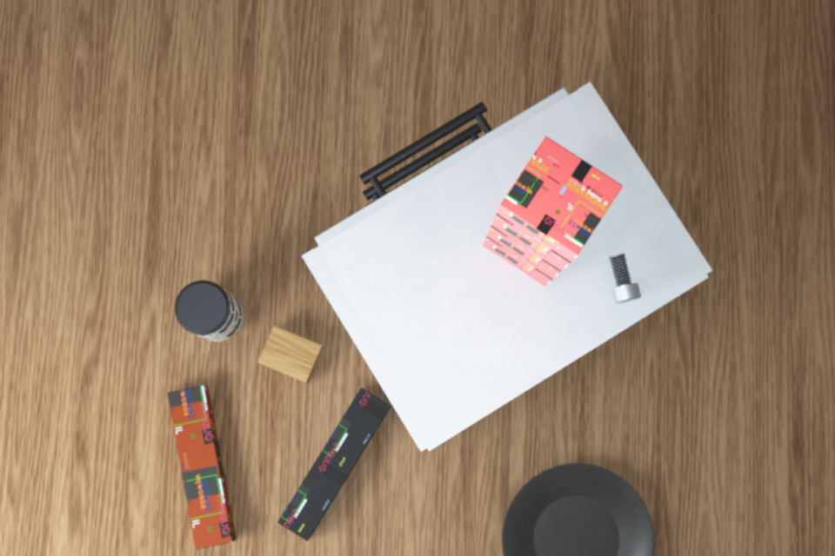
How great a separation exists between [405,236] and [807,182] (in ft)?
2.29

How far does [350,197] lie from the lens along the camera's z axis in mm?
1575

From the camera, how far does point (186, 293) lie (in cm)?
143.6

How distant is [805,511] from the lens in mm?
1532

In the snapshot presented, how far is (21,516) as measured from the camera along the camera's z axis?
1524 mm

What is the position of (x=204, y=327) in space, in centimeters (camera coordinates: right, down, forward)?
(-25.2, 5.8, 143.1)

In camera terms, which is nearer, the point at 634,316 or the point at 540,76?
the point at 634,316

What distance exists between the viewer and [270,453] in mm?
1535

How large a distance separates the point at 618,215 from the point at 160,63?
0.74 meters

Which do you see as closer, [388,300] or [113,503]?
[388,300]

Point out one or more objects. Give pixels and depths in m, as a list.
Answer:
- box (334, 464): 1.495 m
- bolt (623, 281): 1.105 m

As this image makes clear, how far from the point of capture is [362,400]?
1505 mm

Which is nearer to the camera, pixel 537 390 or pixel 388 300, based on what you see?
pixel 388 300

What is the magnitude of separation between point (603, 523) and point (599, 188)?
2.371 feet

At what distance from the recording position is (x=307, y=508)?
1489 mm

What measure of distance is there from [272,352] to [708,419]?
22.11 inches

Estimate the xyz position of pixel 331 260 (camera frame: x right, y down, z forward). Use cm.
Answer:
(-8.0, -1.7, 112.4)

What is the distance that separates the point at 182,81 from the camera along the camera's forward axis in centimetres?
159.1
